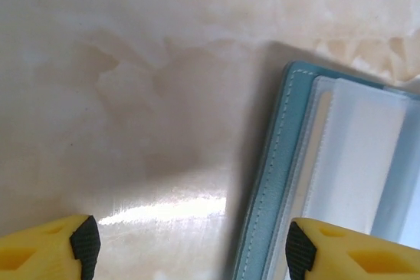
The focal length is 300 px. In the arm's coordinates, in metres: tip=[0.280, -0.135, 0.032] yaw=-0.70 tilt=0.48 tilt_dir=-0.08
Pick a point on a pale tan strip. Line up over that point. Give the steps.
Pale tan strip: pixel (316, 138)
Spot straight below the gripper: (171, 204)
Error right in the picture ≈ 0.061 m
Error up in the picture ≈ 0.021 m
Picture right, in the arm's axes = (cos(yaw), sin(yaw)) = (cos(-0.70), sin(-0.70)) = (0.765, -0.644)
Picture up, in the arm's axes = (-sin(yaw), cos(yaw)) = (0.644, 0.765)
Move = error right · picture right + error up · picture up = 0.061 · (0.765, -0.644) + 0.021 · (0.644, 0.765) = (0.060, -0.023) m
New position = tip + move = (0.280, -0.135) + (0.060, -0.023) = (0.340, -0.158) m
Length of the move = √(0.060² + (-0.023)²) = 0.064 m
Lined up before moving (within 0.02 m)? 0.064 ≥ 0.02, so no
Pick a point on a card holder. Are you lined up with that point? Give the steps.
Card holder: pixel (348, 187)
Spot straight below the gripper: (171, 204)
Error right in the picture ≈ 0.083 m
Error up in the picture ≈ -0.004 m
Picture right, in the arm's axes = (cos(yaw), sin(yaw)) = (cos(-0.70), sin(-0.70)) = (0.765, -0.644)
Picture up, in the arm's axes = (-sin(yaw), cos(yaw)) = (0.644, 0.765)
Move = error right · picture right + error up · picture up = 0.083 · (0.765, -0.644) + (-0.004) · (0.644, 0.765) = (0.061, -0.057) m
New position = tip + move = (0.280, -0.135) + (0.061, -0.057) = (0.341, -0.192) m
Length of the move = √(0.061² + (-0.057)²) = 0.083 m
Lined up (within 0.02 m)? 0.083 ≥ 0.02, so no
